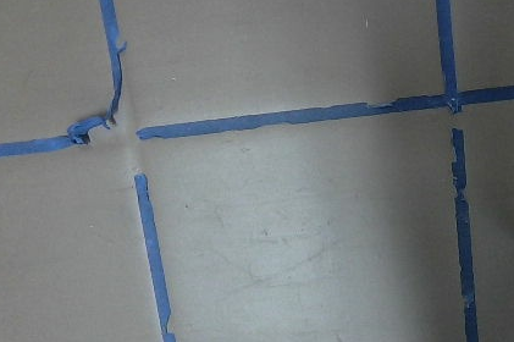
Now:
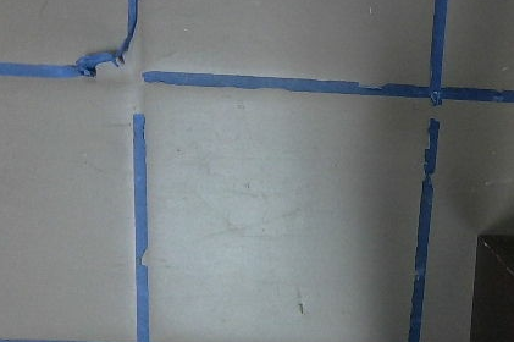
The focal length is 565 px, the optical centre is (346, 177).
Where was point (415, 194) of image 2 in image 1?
[449, 214]
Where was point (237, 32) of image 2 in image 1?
[228, 71]
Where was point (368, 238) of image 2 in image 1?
[404, 270]
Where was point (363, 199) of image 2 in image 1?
[392, 228]
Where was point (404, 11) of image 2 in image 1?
[404, 17]
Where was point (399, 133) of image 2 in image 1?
[420, 150]
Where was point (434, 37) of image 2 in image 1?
[441, 39]
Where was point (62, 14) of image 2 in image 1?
[46, 83]
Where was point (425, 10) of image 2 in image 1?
[426, 11]
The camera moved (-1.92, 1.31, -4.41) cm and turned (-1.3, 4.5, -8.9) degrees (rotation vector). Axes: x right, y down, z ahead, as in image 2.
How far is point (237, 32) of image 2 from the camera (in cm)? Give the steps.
In image 1: (228, 71)
Lens distortion: small
With the camera's turn undone = (228, 71) rotated by (1.3, -4.5, 8.9) degrees = (200, 35)
Shift in x = 200 - 237 = -37 px
Pixels from centre = 200 - 346 = -146 px
Depth = (focal length × move right - pixels from centre × move ahead) / shift = (565 × (-1.92) - (-146) × (-4.41)) / (-37) = (-1084.8 - 643.86) / (-37) = -1728.66 / (-37) = 46.7 cm
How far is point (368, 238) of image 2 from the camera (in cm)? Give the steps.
In image 1: (404, 270)
Lens distortion: small
With the camera's turn undone = (404, 270) rotated by (1.3, -4.5, 8.9) degrees = (346, 261)
Shift in y = 261 - 238 = 23 px
Pixels from centre = 261 - 177 = 84 px
Depth = (focal length × move down - pixels from centre × move ahead) / shift = (565 × 1.31 - 84 × (-4.41)) / 23 = (740.15 - (-370.44)) / 23 = 1110.59 / 23 = 48.3 cm
